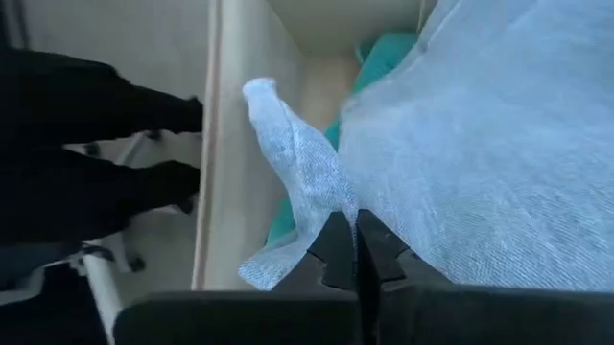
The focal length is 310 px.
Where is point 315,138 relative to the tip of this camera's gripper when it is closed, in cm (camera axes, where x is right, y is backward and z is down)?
(-0.9, -2.0, -3.4)

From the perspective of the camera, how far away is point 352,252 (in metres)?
0.08

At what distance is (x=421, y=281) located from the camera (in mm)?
61

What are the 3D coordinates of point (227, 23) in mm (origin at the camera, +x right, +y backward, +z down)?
(-63, -232, -114)

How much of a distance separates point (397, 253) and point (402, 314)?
0.072 feet

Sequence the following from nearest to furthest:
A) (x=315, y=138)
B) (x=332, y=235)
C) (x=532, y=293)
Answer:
1. (x=532, y=293)
2. (x=332, y=235)
3. (x=315, y=138)

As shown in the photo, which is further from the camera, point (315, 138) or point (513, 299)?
point (315, 138)

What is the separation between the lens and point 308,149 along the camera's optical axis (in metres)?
0.12

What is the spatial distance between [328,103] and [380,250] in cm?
34.4

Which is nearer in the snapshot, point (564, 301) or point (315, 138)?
point (564, 301)

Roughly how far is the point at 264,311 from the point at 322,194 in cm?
8.8

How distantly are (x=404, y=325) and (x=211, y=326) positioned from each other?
0.03 metres

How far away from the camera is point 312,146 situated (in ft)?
0.41

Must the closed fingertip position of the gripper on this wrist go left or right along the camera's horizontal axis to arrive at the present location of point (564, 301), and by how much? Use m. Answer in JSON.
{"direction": "right", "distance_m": 0.018}

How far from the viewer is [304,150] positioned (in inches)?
4.92

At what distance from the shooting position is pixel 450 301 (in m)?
0.04

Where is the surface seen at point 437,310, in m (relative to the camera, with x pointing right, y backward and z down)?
(0.017, -0.041, 0.018)

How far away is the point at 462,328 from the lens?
0.116ft

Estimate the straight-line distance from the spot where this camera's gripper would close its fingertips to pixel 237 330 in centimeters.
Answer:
7.7

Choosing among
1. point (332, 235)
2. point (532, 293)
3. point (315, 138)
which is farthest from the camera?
point (315, 138)

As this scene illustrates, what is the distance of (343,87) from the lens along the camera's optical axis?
39.7 centimetres

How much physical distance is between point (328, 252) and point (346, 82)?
354 mm

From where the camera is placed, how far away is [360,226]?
0.302ft

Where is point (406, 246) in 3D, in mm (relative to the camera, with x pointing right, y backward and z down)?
(23, -75, 17)
